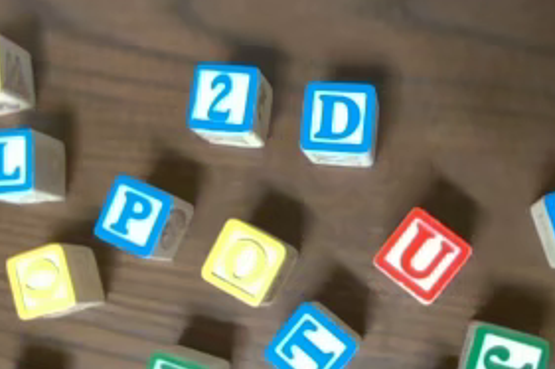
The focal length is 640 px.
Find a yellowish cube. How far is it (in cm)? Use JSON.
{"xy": [249, 263], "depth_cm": 27.9}
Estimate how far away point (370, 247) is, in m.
0.300
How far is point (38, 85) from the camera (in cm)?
33.3
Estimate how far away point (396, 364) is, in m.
0.296
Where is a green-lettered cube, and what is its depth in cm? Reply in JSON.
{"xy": [504, 360], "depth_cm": 25.9}
